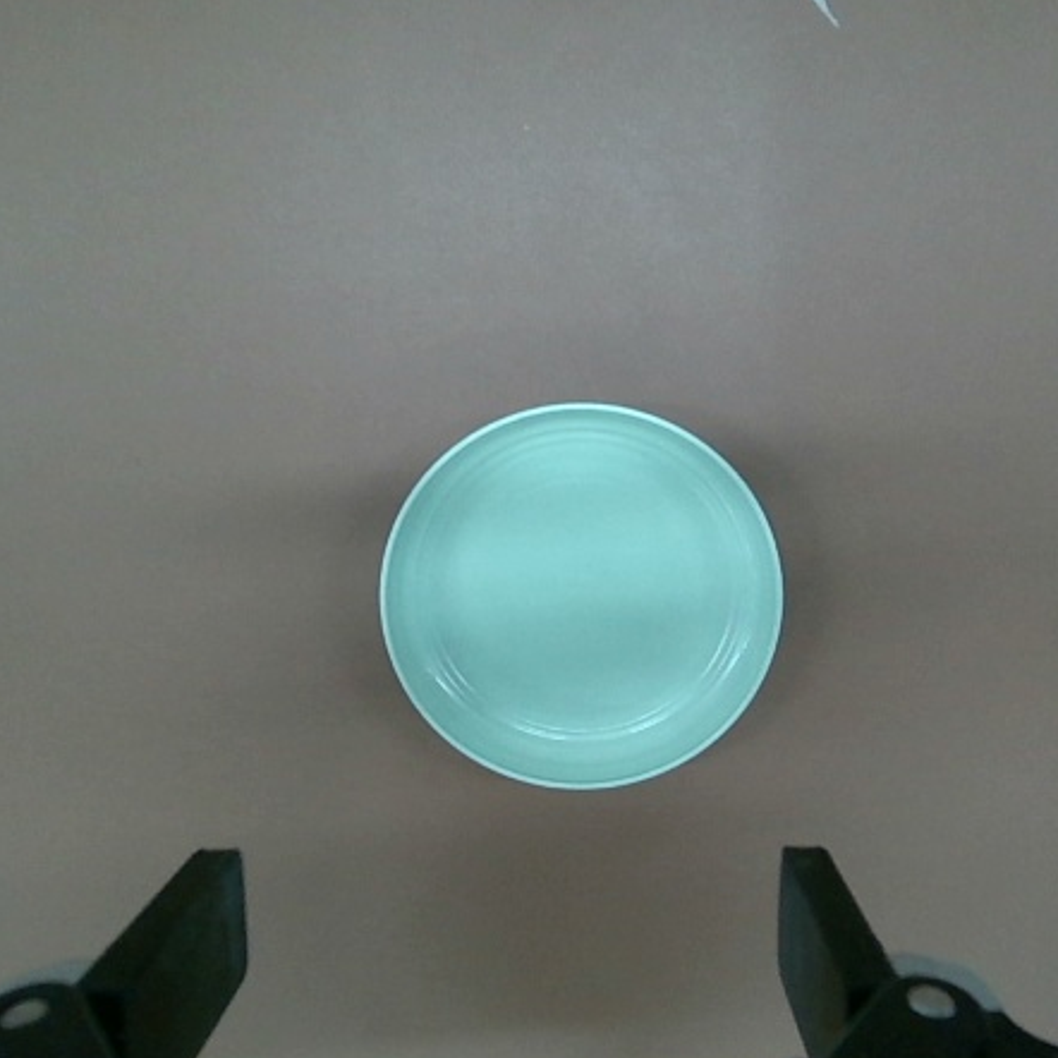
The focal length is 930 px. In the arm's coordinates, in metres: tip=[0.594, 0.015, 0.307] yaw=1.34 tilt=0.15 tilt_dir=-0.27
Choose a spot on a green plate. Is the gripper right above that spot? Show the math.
Green plate: pixel (582, 580)
Going straight down, the gripper lands at: (554, 499)
Offset right in the picture ≈ 0.014 m
Offset up in the picture ≈ -0.042 m
Picture right, in the arm's axes = (cos(yaw), sin(yaw)) = (cos(1.34), sin(1.34)) = (0.229, 0.973)
Picture up, in the arm's axes = (-sin(yaw), cos(yaw)) = (-0.973, 0.229)
Move = offset right × picture right + offset up × picture up = 0.014 × (0.229, 0.973) + (-0.042) × (-0.973, 0.229) = (0.044, 0.004) m
Goal = tip + move = (0.594, 0.015) + (0.044, 0.004) = (0.638, 0.019) m
Distance to move = √(0.044² + 0.004²) = 0.044 m
Lined up (within 0.02 m)? 0.044 ≥ 0.02, so no
